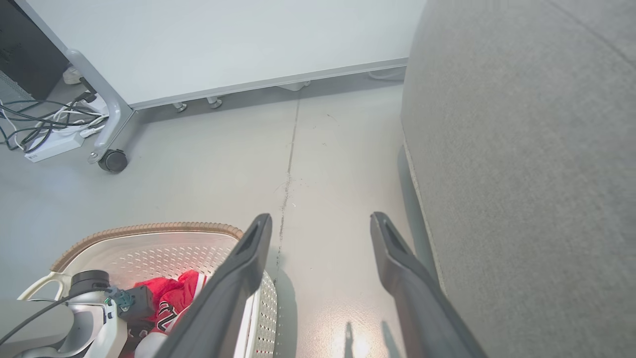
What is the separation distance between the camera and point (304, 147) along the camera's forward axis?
54.8 centimetres

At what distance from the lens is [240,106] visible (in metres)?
0.685

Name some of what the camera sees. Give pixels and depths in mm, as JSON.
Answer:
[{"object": "basket", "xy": [148, 229], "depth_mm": 301}, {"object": "pale wheeled partition panel", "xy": [224, 39], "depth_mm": 524}, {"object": "caster", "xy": [113, 161], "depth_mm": 597}, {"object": "seat", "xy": [522, 148], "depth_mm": 126}]

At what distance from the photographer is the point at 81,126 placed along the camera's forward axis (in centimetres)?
75.6

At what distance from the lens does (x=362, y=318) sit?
336 mm

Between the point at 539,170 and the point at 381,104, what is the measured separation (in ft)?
1.653

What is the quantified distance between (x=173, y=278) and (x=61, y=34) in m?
0.574

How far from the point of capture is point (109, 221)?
52.2cm

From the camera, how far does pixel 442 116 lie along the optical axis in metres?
0.210

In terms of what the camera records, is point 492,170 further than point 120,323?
No

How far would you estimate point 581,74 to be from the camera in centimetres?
10.3

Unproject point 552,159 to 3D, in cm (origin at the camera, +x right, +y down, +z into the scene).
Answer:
(11.0, -0.9, 11.0)

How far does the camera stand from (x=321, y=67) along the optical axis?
0.581 m

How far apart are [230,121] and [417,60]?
0.511m

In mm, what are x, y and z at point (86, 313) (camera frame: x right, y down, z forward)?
(-235, 138, 241)

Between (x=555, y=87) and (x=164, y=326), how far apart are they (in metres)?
0.434

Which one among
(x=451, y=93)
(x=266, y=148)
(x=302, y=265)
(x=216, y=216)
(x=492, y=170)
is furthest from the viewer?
(x=266, y=148)
